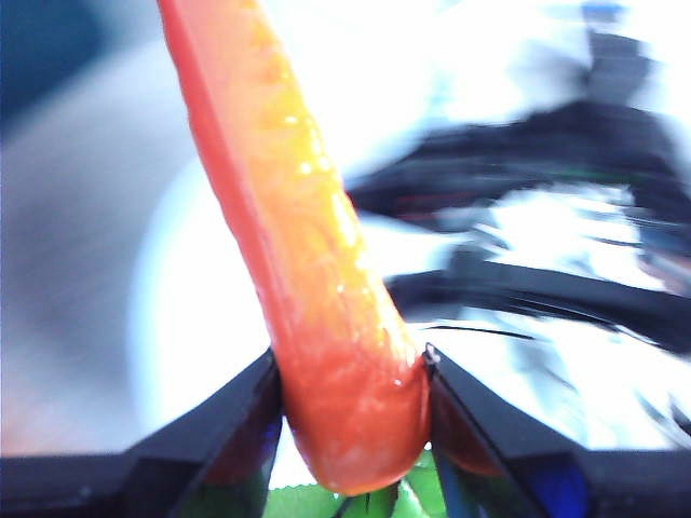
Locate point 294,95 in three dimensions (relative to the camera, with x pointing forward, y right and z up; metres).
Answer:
(0.127, -0.015, 0.043)

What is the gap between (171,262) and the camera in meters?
0.393

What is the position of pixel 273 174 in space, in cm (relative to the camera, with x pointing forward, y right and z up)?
(11.8, -1.9, 2.1)

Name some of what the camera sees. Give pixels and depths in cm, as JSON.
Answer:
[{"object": "carrot", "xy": [292, 248], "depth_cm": 11.4}]

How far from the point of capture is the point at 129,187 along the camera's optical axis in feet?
1.240

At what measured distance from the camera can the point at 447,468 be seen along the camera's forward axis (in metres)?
0.114

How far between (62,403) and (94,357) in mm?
34

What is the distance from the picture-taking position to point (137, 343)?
0.357 m

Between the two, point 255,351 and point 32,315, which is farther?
point 255,351

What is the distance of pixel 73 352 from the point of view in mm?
319

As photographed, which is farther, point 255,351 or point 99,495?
point 255,351

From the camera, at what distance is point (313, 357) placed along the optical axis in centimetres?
11.0

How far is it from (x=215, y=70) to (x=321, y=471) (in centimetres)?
10.1

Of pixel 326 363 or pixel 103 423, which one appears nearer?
pixel 326 363

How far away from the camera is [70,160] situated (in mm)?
344

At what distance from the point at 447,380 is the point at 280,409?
45 millimetres

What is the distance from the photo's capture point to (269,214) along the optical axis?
0.379 feet

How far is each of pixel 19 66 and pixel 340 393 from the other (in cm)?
34.3
